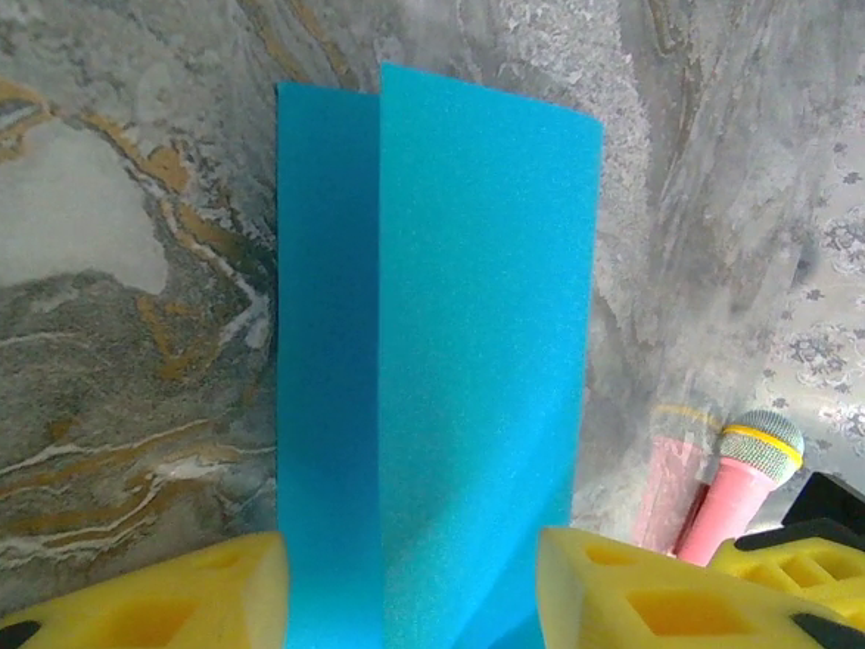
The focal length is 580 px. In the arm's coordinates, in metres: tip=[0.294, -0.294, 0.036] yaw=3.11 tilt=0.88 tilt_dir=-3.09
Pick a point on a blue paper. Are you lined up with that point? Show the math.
Blue paper: pixel (438, 198)
Where the gripper would land if it went straight down: (408, 560)
Error right in the image ≈ 0.010 m
Error up in the image ≈ 0.055 m
Image right, in the arm's axes = (cos(yaw), sin(yaw)) = (cos(3.11), sin(3.11)) = (-1.000, 0.032)
Image up, in the arm's axes = (-sin(yaw), cos(yaw)) = (-0.032, -1.000)
Move = error right × image right + error up × image up = 0.010 × (-1.000, 0.032) + 0.055 × (-0.032, -1.000) = (-0.012, -0.055) m
New position = tip + move = (0.294, -0.294) + (-0.012, -0.055) = (0.282, -0.349) m
Distance to move = √((-0.012)² + (-0.055)²) = 0.056 m
Lined up (within 0.02 m)? 0.056 ≥ 0.02, so no
